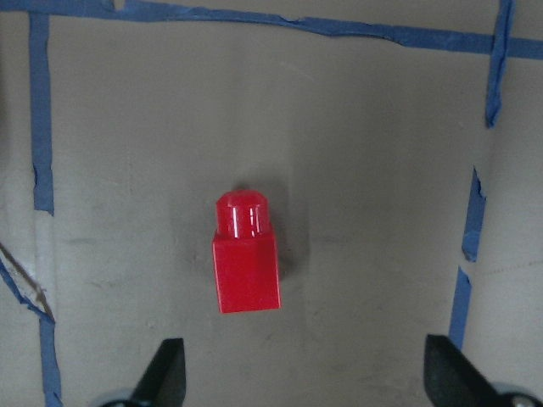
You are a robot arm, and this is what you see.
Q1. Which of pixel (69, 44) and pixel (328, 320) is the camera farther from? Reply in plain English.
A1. Pixel (328, 320) sits farther back.

